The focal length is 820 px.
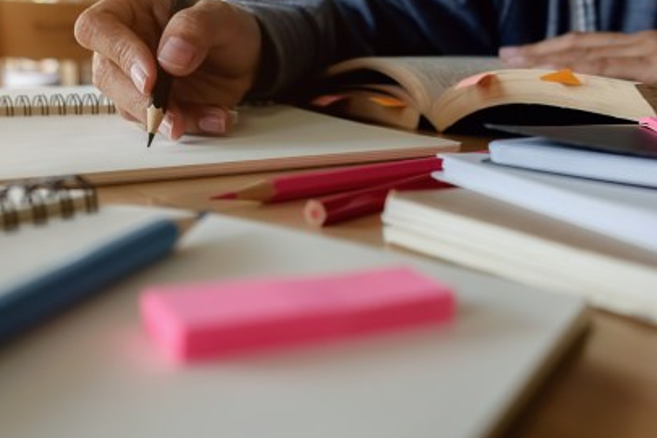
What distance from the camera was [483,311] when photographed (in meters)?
0.25

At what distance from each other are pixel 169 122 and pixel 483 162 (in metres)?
0.26

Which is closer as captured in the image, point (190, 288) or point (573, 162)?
point (190, 288)

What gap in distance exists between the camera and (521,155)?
0.39 metres

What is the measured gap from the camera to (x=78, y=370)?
202 mm

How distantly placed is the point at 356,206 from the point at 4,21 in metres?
2.10

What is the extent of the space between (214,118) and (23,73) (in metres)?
3.52

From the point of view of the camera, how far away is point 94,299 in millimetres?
244

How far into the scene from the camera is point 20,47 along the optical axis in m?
2.25

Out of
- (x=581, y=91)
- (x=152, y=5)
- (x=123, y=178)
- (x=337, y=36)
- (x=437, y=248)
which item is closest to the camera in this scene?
(x=437, y=248)

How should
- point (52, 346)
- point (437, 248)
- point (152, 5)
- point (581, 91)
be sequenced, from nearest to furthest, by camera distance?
1. point (52, 346)
2. point (437, 248)
3. point (581, 91)
4. point (152, 5)

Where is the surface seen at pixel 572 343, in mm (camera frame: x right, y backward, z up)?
(74, -255, -38)

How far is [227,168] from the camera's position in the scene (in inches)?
19.8

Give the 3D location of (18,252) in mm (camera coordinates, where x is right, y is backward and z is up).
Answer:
(-96, -251, -11)

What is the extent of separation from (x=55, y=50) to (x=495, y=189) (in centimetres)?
211

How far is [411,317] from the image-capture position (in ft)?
0.78

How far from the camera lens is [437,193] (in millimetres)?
371

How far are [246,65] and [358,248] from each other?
0.47 m

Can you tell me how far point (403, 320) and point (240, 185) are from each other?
25 centimetres

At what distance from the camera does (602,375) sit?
0.81 ft

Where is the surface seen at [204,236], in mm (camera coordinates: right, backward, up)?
(-46, -300, -7)

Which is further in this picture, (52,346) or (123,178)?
(123,178)
